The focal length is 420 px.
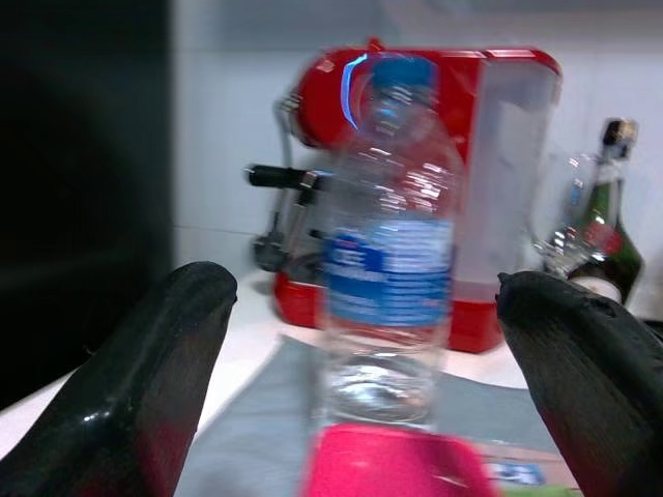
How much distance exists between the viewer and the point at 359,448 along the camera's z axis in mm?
148

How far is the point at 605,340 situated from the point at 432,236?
0.324 ft

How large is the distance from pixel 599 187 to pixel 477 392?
0.273m

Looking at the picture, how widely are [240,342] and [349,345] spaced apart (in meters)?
0.218

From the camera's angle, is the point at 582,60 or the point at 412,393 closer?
the point at 412,393

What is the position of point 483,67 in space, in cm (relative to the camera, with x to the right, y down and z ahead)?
(12.1, -14.1, 33.5)

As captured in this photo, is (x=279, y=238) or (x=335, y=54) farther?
(x=279, y=238)

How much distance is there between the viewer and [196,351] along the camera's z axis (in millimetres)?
77

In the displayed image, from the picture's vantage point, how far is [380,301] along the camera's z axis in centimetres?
16.6

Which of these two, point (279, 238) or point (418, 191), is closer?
point (418, 191)

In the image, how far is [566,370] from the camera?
0.244 ft

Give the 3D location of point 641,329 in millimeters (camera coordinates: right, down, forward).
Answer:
(49, 14, 66)

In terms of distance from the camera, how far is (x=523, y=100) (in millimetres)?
345

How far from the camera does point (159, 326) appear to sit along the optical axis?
0.066 meters

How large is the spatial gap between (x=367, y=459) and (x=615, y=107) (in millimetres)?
512

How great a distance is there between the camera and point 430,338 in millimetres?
177

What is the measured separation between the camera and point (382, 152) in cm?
16.6

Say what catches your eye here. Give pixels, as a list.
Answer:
- clear water bottle (388, 259)
- dark glass bottle (610, 208)
